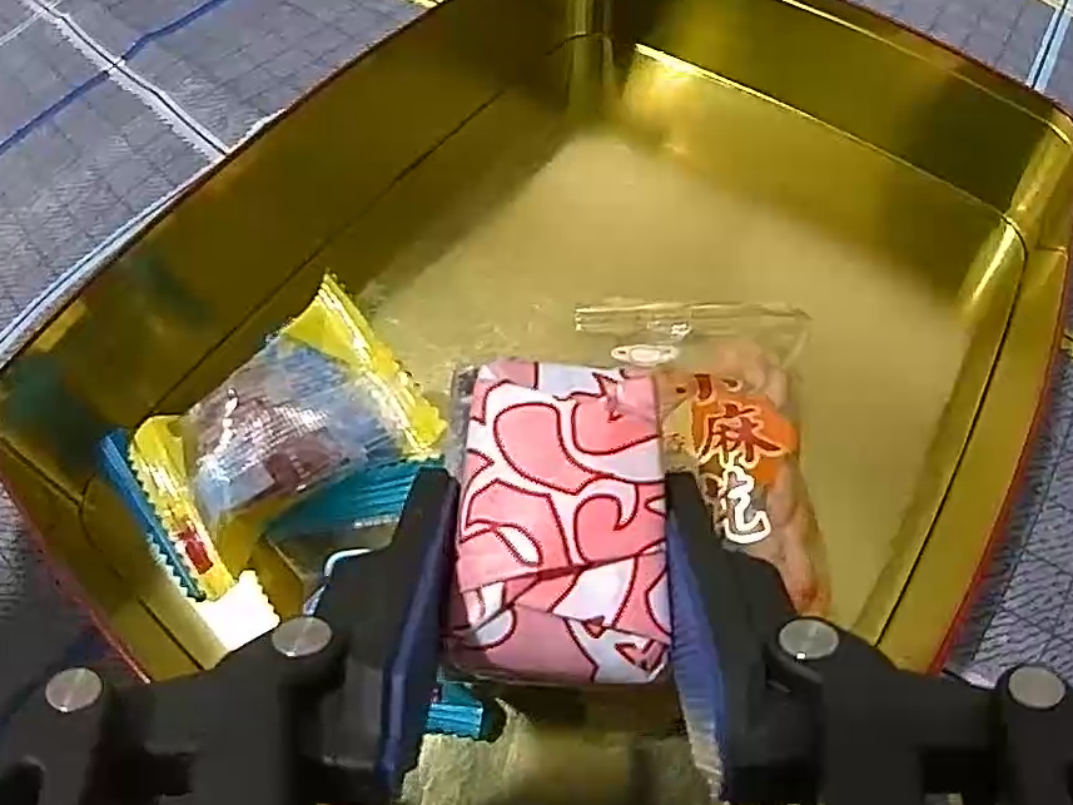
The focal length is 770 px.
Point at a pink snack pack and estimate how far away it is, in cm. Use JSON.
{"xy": [562, 594], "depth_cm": 9.7}
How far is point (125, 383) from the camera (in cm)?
16.5
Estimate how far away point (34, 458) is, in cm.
14.2
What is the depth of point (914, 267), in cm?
20.8
